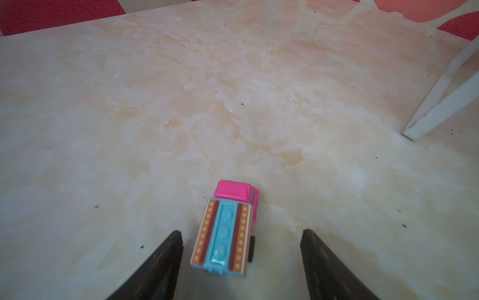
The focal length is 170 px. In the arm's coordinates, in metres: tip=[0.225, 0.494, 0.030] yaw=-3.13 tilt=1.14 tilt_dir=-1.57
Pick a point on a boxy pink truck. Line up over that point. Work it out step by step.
Boxy pink truck: pixel (222, 241)
Spot straight below the gripper: (239, 238)
Offset right in the picture: about -0.009 m
Offset up in the picture: about -0.005 m
Picture right, in the arm's axes = (cos(yaw), sin(yaw)) = (cos(-3.13), sin(-3.13)) = (-1.000, -0.012)
Picture up, in the arm's axes = (-sin(yaw), cos(yaw)) = (0.012, -1.000)
Move = offset right * picture right + offset up * picture up = -0.009 * (-1.000, -0.012) + (-0.005) * (0.012, -1.000) = (0.009, 0.005) m
Goal = tip + move = (0.225, 0.494) + (0.009, 0.005) = (0.234, 0.499) m
Length of the move = sqrt(0.009^2 + 0.005^2) = 0.010 m
Already lined up (within 0.02 m)? 0.010 < 0.02, so yes
